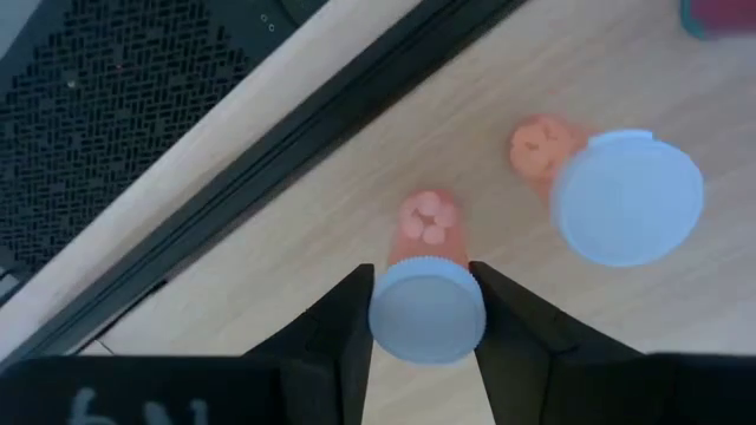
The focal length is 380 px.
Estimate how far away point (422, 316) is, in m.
0.081
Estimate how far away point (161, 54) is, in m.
0.425
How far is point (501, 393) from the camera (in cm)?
7.8
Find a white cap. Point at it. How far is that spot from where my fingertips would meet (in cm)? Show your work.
Where the fingertips would meet: pixel (417, 279), depth ≈ 10.9 cm
White cap: pixel (629, 184), depth ≈ 7.1 cm
Ahead = object depth - fingertip depth = 7.1 - 10.9 = -3.8 cm
Right of the fingertips ≈ 3.6 cm
Down from the fingertips ≈ -2.4 cm
Straight-line distance = √(ahead² + right² + down²) = √((-3.8)² + 3.6² + (-2.4)²) = 5.8 cm
